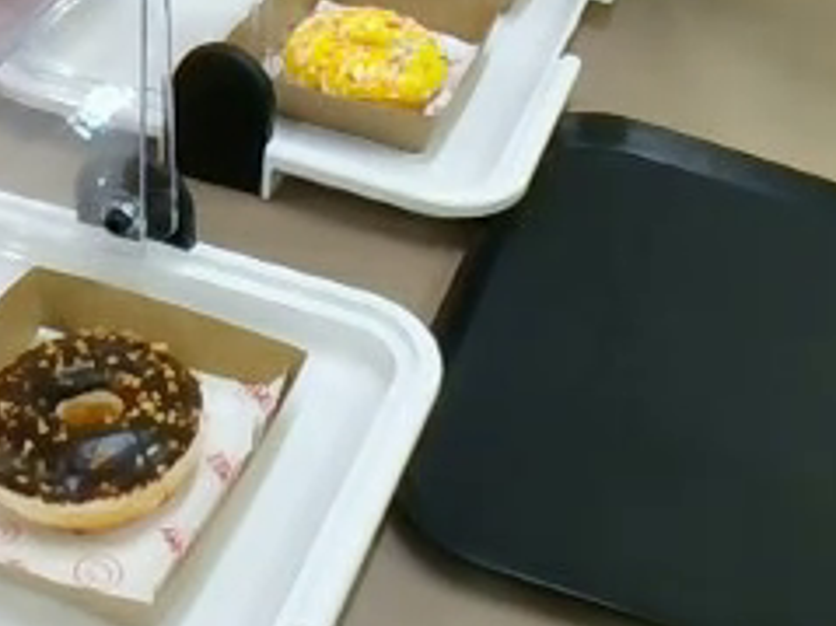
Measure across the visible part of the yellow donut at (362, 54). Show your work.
True span ≈ 8.8 cm
Edge pixels: (289, 43), (445, 64)
Span in the image = √((445 − 289)² + (64 − 43)²) = 157 px
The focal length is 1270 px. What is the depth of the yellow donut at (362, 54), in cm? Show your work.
Distance from the camera = focal length × true span / span in the image = 1270 × 8.8 / 157 = 71.2 cm
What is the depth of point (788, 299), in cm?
62.9
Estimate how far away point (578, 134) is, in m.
0.71
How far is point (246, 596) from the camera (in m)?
0.47
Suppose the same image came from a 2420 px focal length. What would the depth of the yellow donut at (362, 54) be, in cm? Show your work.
Distance from the camera = focal length × true span / span in the image = 2420 × 8.8 / 157 = 135.6 cm
